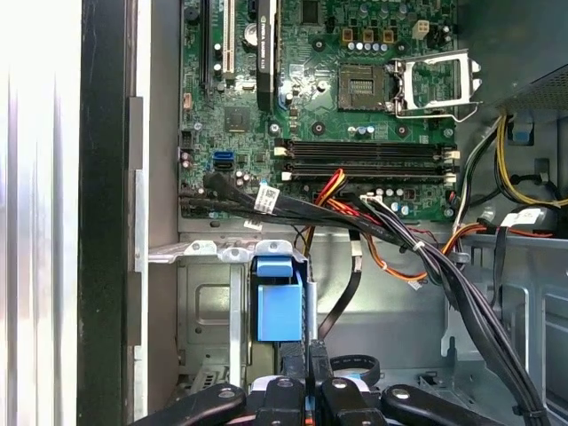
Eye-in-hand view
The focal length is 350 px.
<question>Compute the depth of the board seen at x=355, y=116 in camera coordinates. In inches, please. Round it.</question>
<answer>12 inches</answer>
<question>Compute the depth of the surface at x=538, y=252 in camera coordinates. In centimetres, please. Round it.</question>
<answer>22 centimetres</answer>
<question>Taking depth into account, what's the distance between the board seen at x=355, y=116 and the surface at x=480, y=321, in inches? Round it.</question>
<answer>7 inches</answer>
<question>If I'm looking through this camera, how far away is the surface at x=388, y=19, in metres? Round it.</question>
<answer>0.31 metres</answer>
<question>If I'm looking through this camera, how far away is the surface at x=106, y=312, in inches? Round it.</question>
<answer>6 inches</answer>
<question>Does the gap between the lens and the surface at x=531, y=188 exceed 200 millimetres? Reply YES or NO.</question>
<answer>YES</answer>
